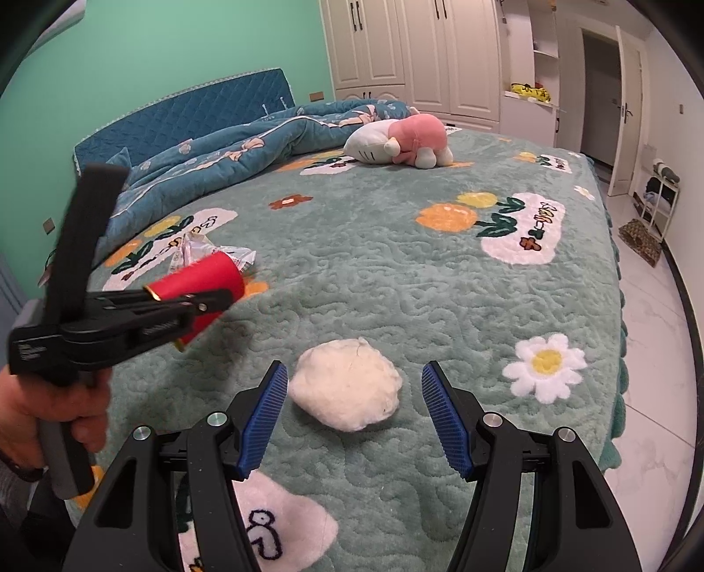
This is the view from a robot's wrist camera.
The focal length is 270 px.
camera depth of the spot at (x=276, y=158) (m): 0.772
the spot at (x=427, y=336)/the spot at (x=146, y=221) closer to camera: spot at (x=427, y=336)
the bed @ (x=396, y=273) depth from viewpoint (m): 0.280
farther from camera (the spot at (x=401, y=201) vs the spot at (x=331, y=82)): spot at (x=331, y=82)
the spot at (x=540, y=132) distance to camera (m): 1.263
